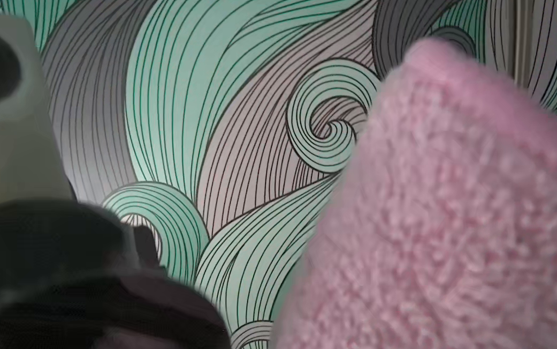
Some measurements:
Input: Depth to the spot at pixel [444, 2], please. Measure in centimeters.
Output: 53.2
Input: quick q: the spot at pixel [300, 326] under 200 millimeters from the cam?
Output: Yes
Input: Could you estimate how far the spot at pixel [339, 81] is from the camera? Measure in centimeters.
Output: 57.1
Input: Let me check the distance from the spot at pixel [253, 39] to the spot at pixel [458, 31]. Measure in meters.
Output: 0.306
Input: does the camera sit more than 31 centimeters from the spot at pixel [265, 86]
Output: Yes
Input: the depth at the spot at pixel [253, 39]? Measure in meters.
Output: 0.577
